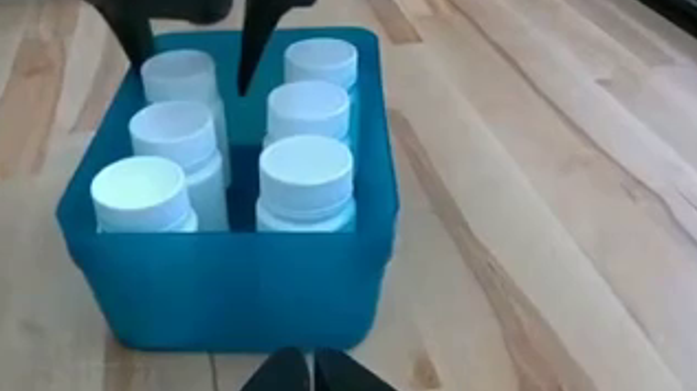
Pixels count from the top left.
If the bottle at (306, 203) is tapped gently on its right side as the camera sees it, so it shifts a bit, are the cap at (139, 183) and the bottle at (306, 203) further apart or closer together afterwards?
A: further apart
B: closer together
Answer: B
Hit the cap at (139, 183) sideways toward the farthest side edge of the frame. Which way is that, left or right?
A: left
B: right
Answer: B
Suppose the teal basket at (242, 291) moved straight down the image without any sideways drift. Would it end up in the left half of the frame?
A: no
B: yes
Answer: B
